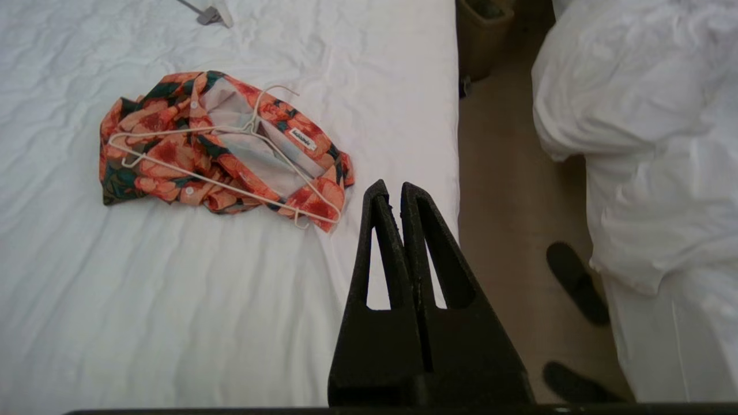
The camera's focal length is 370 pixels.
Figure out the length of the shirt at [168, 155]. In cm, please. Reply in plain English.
Taking its longest dimension, the shirt at [168, 155] measures about 42.5 centimetres.
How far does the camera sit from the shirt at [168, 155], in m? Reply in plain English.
In camera coordinates, the shirt at [168, 155] has a depth of 0.586 metres.
